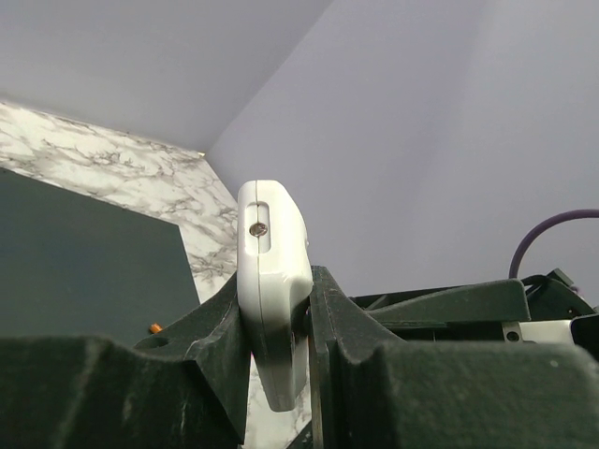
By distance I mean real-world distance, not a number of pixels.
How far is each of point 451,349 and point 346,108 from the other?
924 millimetres

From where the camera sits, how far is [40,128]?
2.058 feet

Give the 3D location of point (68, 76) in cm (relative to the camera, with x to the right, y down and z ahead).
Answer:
(-42.1, -27.6, 65.4)

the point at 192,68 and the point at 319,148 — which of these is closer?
the point at 192,68

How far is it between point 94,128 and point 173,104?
0.190 metres

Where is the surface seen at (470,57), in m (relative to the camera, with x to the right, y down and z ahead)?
(0.361, -0.368, 0.777)

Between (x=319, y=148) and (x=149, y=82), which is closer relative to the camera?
(x=149, y=82)

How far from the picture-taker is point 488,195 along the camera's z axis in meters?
0.765

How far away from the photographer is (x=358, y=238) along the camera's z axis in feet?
2.911

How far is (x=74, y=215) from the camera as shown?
488 mm

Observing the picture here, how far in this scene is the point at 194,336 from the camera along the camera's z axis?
0.264 feet

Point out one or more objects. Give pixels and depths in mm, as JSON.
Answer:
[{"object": "remote", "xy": [272, 253], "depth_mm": 101}]

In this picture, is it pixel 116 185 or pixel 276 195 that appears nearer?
pixel 276 195

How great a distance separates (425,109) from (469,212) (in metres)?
0.250

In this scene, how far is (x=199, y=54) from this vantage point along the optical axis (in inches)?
31.17

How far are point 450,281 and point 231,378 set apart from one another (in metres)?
0.789

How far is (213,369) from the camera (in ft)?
0.234

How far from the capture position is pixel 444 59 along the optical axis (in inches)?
31.54
